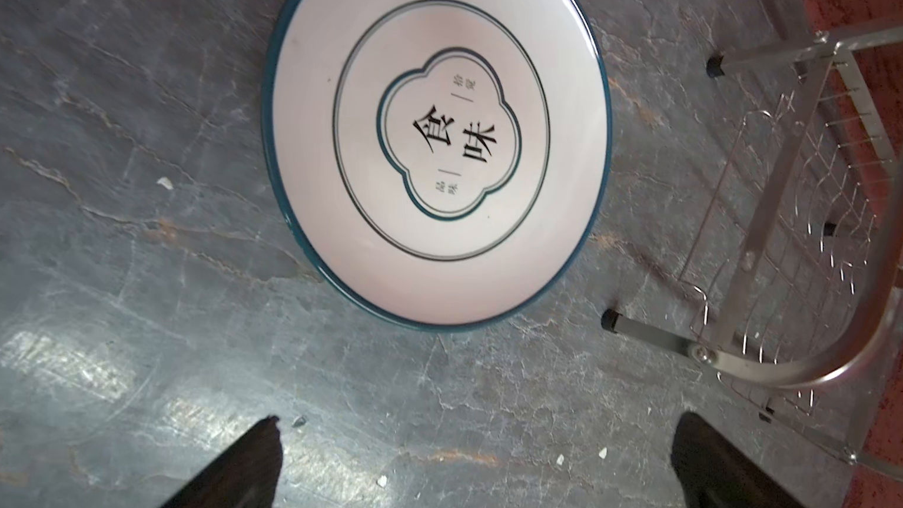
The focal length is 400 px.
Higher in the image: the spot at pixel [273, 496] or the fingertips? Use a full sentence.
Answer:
The fingertips are higher in the image.
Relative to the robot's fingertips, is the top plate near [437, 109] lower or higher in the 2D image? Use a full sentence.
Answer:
The top plate near [437, 109] is higher in the 2D image.
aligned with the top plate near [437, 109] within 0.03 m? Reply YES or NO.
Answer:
NO.
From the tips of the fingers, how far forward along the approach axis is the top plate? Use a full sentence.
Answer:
Moving straight along its axis, the tool tip reaches the level of the top plate after 0.151 m.
